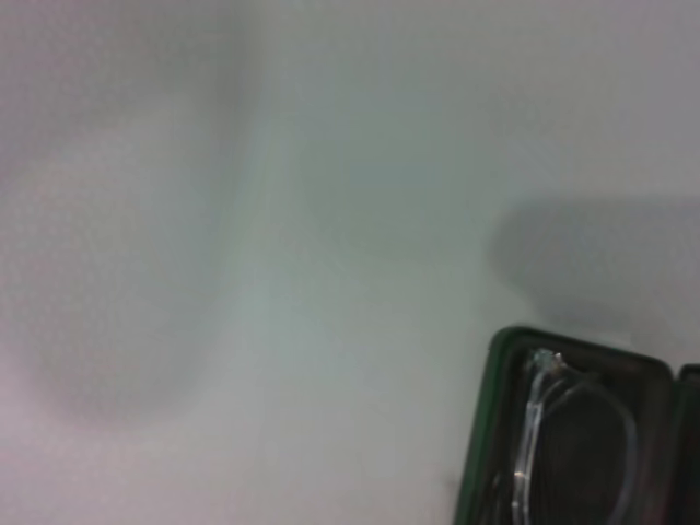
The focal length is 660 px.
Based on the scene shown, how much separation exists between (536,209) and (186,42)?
0.14 metres

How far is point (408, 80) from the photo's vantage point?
250 millimetres

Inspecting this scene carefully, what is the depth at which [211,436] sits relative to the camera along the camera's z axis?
0.23 m

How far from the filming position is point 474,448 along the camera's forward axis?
23.7 cm

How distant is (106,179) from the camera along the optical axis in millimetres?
233

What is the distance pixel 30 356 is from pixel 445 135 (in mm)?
166

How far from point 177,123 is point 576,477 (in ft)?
0.62

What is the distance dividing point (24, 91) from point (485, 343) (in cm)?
18.6

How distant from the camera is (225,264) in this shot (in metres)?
0.23

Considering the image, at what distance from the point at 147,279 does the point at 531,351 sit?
13.8 cm

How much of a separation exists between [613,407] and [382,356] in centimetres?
8.4

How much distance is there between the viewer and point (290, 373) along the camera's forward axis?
23.4 centimetres

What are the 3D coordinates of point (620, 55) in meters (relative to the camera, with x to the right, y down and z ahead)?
(0.103, -0.082, 0.261)

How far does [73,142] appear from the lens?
0.23m

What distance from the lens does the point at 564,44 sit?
259 mm

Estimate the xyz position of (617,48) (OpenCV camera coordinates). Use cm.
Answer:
(10.1, -8.4, 26.1)

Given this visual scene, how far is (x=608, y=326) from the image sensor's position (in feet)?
0.82

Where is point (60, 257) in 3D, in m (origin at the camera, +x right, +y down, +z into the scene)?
(-0.101, -0.002, 0.229)
